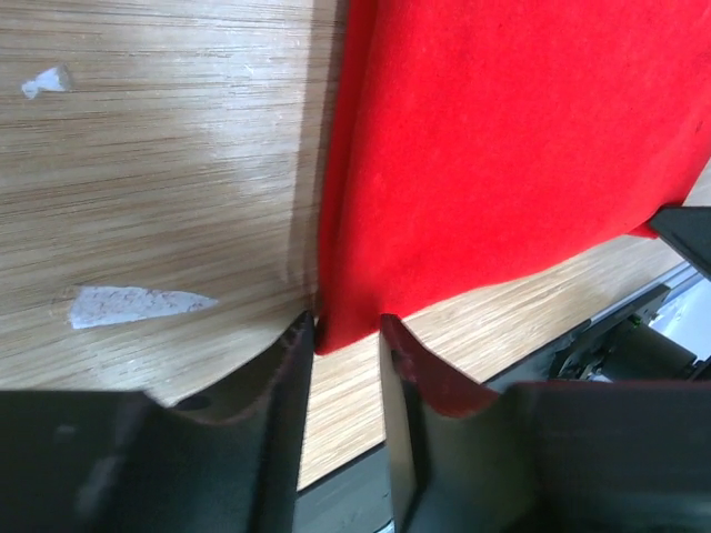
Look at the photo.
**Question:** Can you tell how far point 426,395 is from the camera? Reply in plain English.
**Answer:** Roughly 7.9 centimetres.

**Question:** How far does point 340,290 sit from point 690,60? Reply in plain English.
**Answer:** 19.9 centimetres or so.

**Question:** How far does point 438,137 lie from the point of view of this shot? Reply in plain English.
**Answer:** Its depth is about 13.4 centimetres.

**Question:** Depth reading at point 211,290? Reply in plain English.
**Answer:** 12.1 centimetres or so.

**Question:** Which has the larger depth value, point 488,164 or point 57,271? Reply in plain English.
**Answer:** Point 488,164 is the more distant one.

